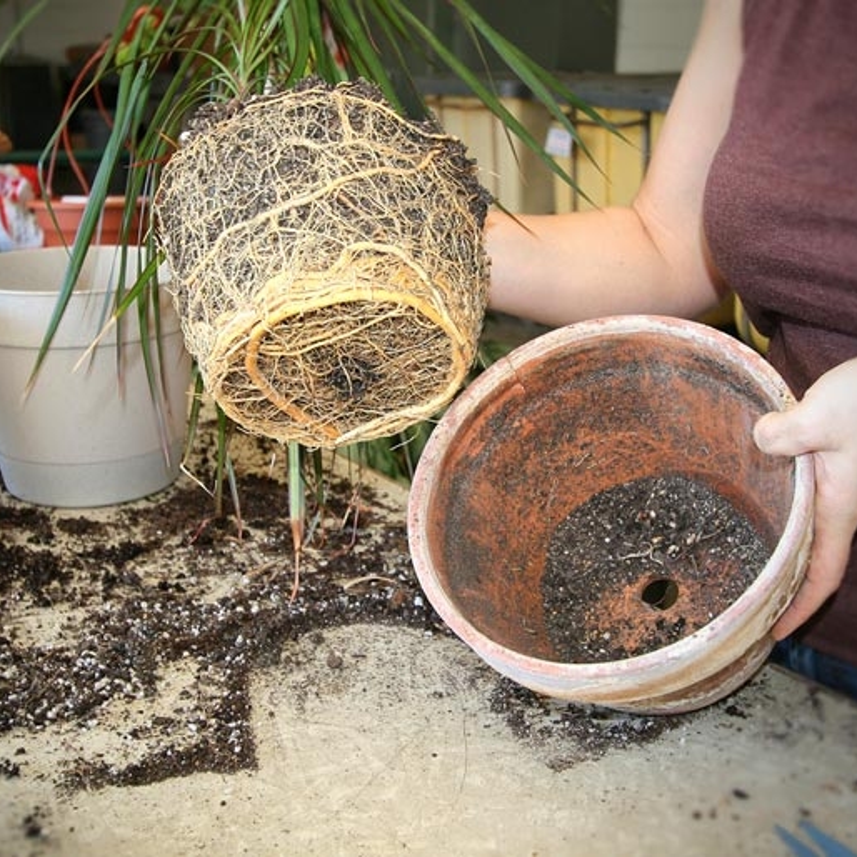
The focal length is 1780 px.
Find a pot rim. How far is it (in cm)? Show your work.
Position in the image: (701, 636)
Opposite edges: (410, 539), (811, 472)
Size in pixels = sqrt((811 - 410)^2 + (539 - 472)^2) = 407 px
Actual size: about 19.3 cm
Distance from the camera = focal length * actual size / size in pixels = 1780 * 19.3 / 407 = 84.4 cm
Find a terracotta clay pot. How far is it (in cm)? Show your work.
Position in the image: (582, 454)
Opposite edges: (442, 617), (779, 377)
Size in pixels = sqrt((779 - 442)^2 + (617 - 377)^2) = 414 px
Actual size: about 21.3 cm
Distance from the camera = focal length * actual size / size in pixels = 1780 * 21.3 / 414 = 91.6 cm
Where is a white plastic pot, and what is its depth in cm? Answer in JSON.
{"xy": [74, 384], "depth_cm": 120.2}
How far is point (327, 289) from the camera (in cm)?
79.5
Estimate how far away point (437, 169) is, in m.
0.86
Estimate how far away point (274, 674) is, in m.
0.98
